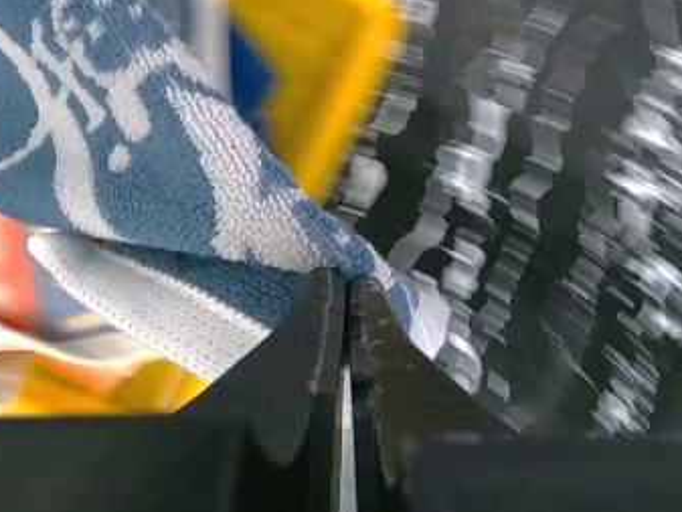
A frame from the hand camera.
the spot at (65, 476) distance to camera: 1.3 inches
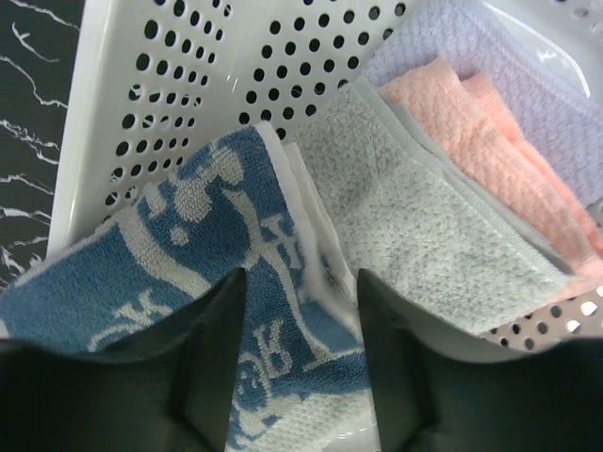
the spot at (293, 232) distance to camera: 5.3 inches
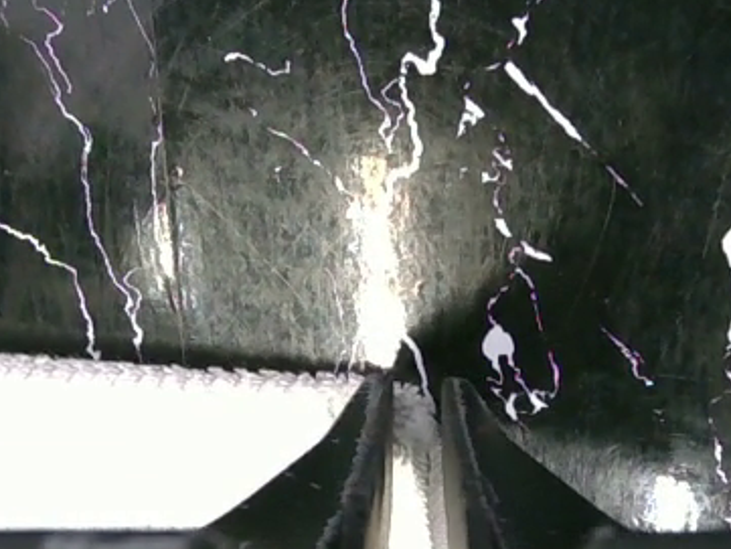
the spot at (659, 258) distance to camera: 5.1 inches
